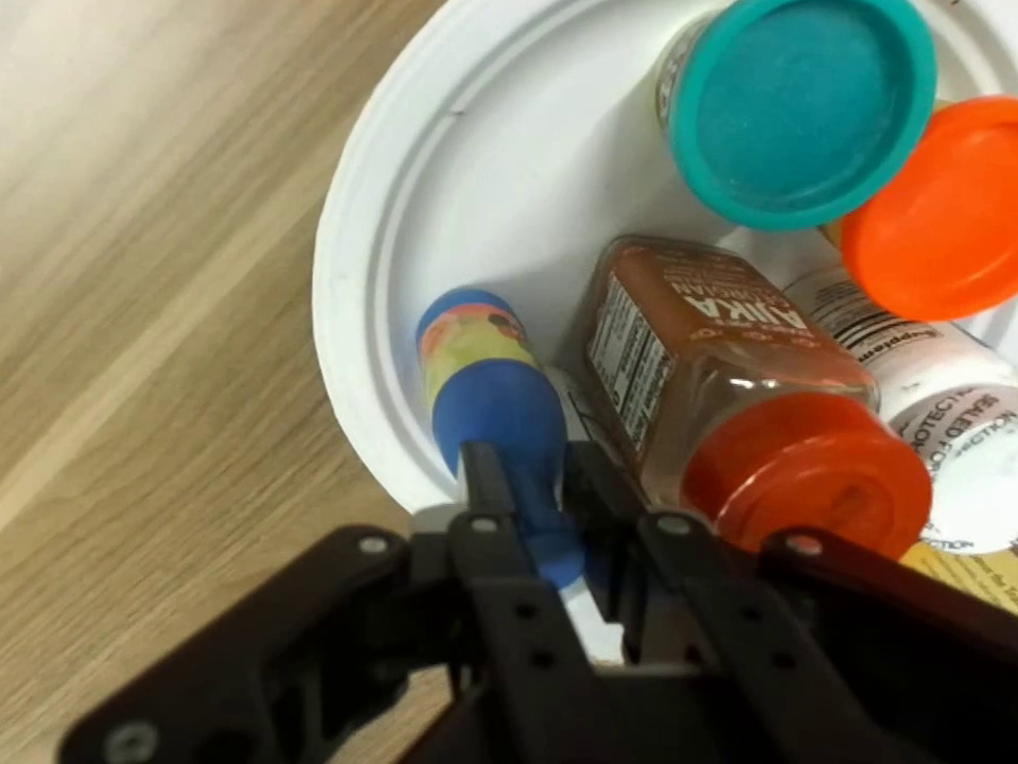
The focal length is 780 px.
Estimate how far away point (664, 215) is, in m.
0.23
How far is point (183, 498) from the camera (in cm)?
28.1
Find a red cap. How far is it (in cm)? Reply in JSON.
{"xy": [812, 471], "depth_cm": 14.4}
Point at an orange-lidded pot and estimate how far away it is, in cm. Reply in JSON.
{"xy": [963, 206], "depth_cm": 17.4}
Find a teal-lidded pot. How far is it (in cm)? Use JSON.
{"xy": [805, 111], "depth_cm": 16.2}
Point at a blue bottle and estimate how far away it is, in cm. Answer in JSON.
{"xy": [496, 399], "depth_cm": 17.9}
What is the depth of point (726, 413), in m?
0.16
